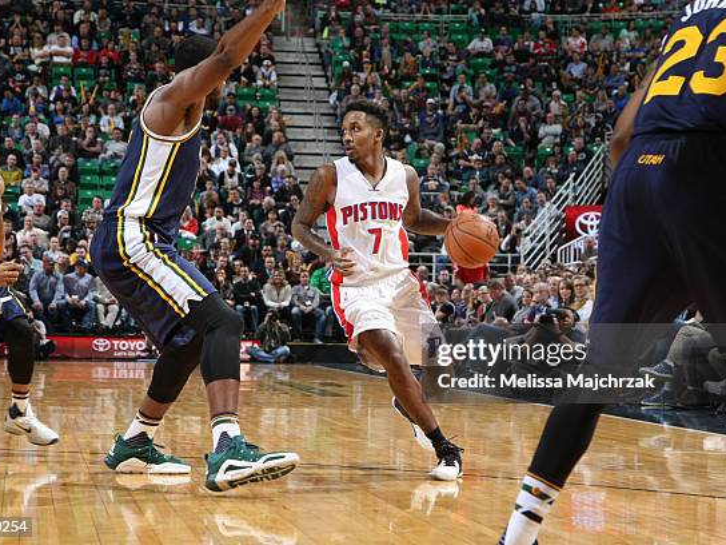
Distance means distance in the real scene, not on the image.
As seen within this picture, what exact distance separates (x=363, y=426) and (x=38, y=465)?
110 inches

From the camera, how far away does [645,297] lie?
2.91m

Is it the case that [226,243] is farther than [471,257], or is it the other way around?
[226,243]

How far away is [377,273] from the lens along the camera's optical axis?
5.90 metres

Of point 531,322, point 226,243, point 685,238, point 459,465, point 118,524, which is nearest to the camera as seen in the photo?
point 685,238

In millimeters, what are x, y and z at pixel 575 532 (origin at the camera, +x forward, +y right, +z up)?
(3884, 786, -958)

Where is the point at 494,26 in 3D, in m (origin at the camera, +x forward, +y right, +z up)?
(23.83, 2.98, 5.58)

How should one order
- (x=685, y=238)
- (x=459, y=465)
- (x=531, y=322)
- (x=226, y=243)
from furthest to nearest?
(x=226, y=243)
(x=531, y=322)
(x=459, y=465)
(x=685, y=238)

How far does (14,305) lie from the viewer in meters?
6.00

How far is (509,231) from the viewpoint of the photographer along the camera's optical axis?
58.4 feet

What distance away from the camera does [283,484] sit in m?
5.00

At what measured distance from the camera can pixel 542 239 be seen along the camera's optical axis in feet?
60.3

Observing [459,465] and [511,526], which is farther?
[459,465]

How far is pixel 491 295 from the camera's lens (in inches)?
511

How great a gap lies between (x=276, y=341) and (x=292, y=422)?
845cm

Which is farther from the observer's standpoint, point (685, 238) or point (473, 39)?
point (473, 39)

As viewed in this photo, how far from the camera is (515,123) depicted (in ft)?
68.9

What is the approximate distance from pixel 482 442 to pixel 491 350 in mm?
4997

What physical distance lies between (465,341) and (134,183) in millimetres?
8010

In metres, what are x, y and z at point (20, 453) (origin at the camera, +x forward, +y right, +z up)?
(5.87, -1.92, -1.02)

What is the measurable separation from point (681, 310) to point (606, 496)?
188cm

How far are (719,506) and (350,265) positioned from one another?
218 cm

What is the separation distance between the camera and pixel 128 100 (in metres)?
19.7
